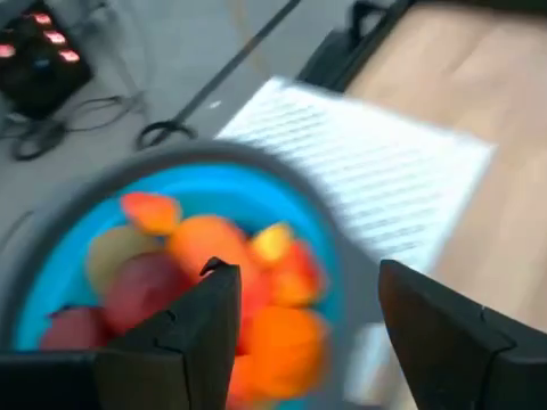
Depth reading at the spot at pixel (103,30) in feet?

Approximately 8.6 feet.

The spot at pixel (522,35) is how far from the camera in feet?

Approximately 1.7 feet.

In this picture, how far from the camera is the spot at pixel (295,68) in feet?

Approximately 6.4 feet.

which is deeper the spot at pixel (105,150) or the spot at pixel (68,260)

The spot at pixel (105,150).

Guess how far the spot at pixel (482,68) is from the lens. In feet, please.

Approximately 1.7 feet.

